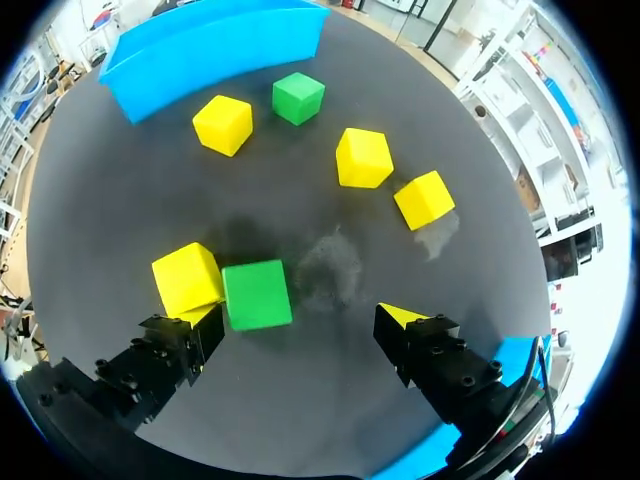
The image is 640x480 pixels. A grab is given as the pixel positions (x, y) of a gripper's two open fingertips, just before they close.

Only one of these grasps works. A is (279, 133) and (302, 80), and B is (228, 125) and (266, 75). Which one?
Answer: A

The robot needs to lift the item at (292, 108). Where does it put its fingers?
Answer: [[267, 86], [329, 126]]

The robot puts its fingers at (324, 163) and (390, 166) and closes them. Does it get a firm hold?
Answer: Yes

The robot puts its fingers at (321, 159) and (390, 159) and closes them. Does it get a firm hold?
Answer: Yes

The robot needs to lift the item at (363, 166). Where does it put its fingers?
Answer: [[311, 163], [399, 164]]

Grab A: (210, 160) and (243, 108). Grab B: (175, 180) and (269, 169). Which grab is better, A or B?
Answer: A

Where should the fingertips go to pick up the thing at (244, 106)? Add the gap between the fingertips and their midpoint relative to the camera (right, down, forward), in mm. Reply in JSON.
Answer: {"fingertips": [[185, 138], [270, 129]], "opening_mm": 67, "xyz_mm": [-60, -74, 134]}

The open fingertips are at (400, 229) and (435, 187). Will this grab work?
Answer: Yes

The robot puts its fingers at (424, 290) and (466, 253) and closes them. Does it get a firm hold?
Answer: No

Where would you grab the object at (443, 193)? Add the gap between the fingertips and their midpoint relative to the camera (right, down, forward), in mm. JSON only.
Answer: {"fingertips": [[400, 165], [423, 251]], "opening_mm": 66, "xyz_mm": [75, -20, 137]}

